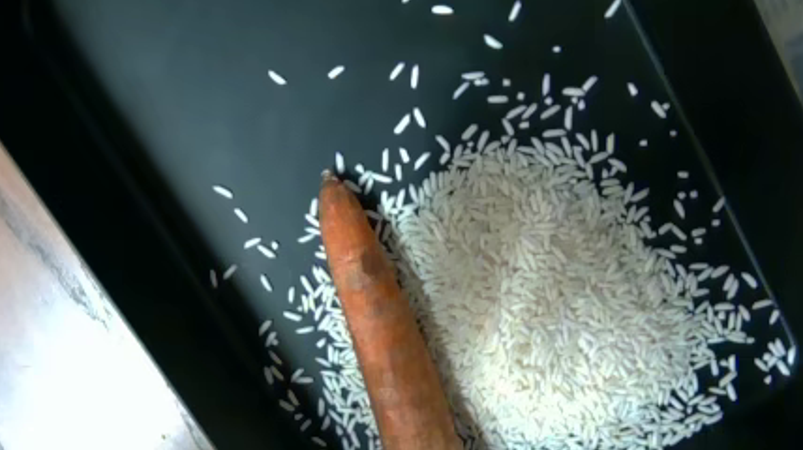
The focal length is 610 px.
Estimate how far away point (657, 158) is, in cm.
19.8
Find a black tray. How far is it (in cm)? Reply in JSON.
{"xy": [74, 45], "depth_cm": 19.9}
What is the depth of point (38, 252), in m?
0.218
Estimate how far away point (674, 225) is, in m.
0.203
